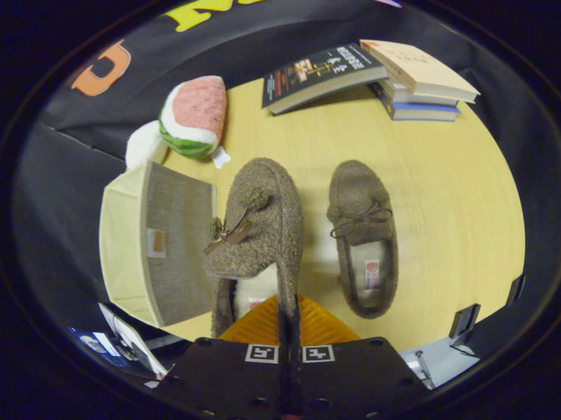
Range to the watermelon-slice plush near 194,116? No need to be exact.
Around 12 in
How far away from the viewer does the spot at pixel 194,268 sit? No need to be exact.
Around 11 in
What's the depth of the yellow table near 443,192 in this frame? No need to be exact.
Around 9 in
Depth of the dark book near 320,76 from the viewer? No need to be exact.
Around 10 in
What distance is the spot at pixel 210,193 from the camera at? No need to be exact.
Around 14 in
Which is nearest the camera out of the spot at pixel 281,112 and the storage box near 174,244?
The storage box near 174,244
